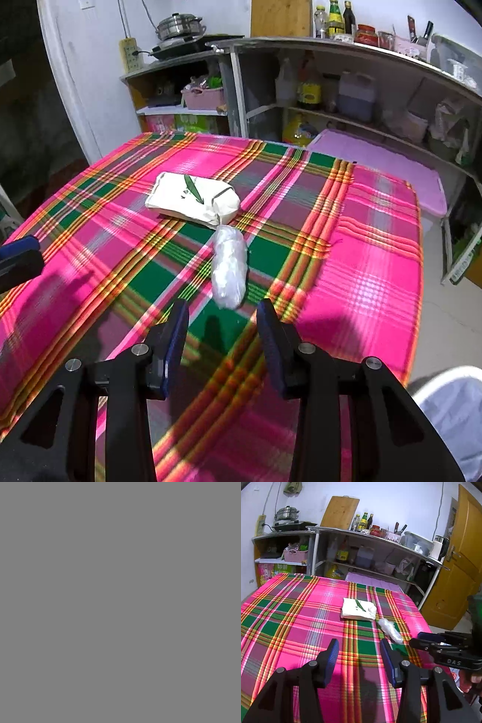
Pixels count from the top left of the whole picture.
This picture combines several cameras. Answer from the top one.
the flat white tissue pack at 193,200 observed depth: 0.228 metres
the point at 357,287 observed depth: 0.171 metres
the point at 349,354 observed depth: 0.134 metres
